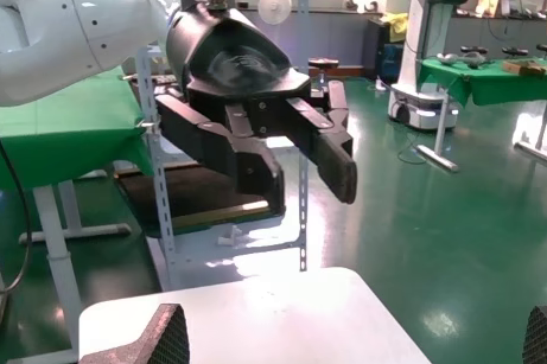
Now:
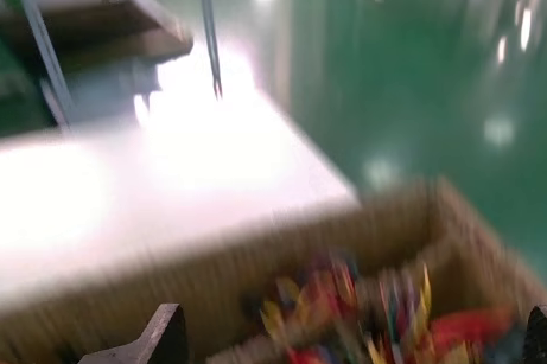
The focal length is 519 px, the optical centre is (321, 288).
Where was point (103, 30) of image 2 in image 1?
[212, 193]
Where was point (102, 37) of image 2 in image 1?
[210, 199]
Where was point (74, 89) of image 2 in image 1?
[179, 244]
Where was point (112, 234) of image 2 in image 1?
out of view
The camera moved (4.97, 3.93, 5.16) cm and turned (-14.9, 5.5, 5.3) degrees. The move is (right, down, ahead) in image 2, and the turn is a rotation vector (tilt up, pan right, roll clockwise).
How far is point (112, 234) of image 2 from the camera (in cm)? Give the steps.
In image 1: out of view, so can't triangulate
Estimated depth ≈ 65.9 cm
